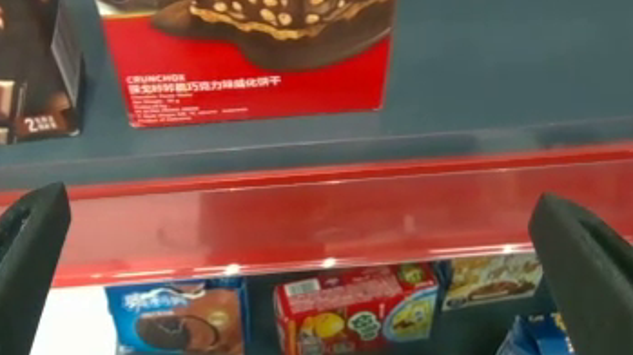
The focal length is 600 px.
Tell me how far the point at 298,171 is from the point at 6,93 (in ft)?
0.34

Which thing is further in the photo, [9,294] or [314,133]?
[314,133]

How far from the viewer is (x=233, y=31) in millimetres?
191

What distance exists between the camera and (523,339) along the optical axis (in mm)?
434

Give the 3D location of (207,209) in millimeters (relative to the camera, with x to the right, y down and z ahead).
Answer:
(-39, 11, 206)

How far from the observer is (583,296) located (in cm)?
11.0

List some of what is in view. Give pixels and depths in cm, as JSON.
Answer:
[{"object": "red-and-white wafer box", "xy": [253, 0], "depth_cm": 18.5}]

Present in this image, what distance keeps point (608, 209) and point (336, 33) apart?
0.12m

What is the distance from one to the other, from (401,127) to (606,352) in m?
0.13

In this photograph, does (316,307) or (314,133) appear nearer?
(314,133)

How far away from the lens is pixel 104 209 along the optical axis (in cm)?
20.1

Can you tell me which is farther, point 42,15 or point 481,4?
point 481,4

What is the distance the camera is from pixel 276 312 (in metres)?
0.55

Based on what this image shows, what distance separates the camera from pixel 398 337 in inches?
22.16

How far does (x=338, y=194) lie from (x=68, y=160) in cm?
9.6

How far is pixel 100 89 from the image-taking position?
0.751ft

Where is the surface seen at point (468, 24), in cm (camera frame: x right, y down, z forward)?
(6.2, -6.2, 26.1)

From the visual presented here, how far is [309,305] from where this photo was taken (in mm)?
512
